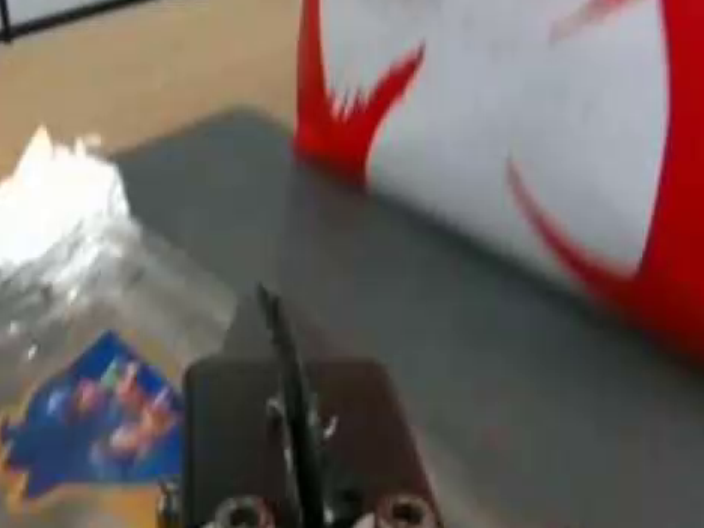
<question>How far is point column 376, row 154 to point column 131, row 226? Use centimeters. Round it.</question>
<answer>12 centimeters</answer>
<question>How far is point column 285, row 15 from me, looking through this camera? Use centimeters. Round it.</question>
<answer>66 centimeters</answer>
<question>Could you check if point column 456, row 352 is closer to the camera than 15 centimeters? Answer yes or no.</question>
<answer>no</answer>
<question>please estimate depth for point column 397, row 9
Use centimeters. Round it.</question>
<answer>30 centimeters</answer>
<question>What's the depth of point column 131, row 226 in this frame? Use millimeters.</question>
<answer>324 millimeters</answer>
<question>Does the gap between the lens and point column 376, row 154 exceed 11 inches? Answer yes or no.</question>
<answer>yes</answer>
